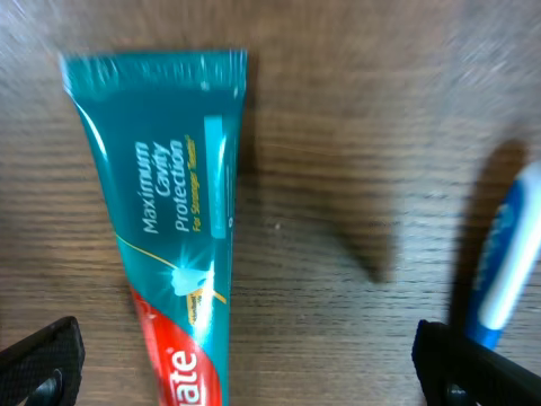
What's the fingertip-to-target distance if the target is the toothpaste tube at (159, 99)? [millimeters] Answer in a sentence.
The distance separating the toothpaste tube at (159, 99) from the fingertips is 62 millimeters.
